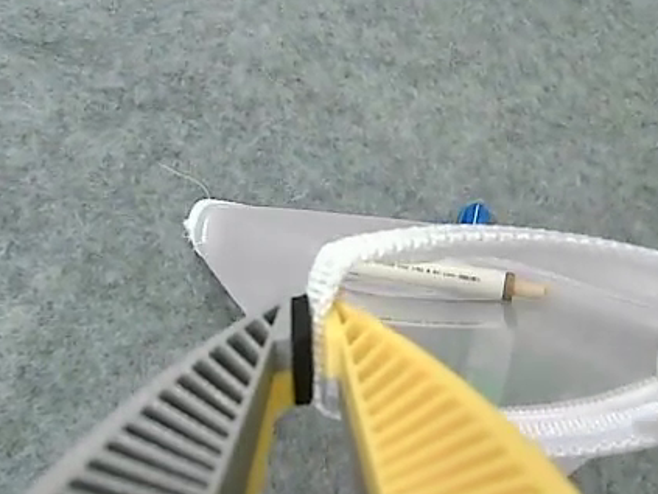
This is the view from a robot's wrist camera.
closest between the spot at (610,128) and the spot at (358,230): the spot at (358,230)
closest between the spot at (385,337) and the spot at (148,359): the spot at (385,337)
closest between the spot at (476,39) and the spot at (394,423): the spot at (394,423)
camera range to the spot at (84,350): 11.4in
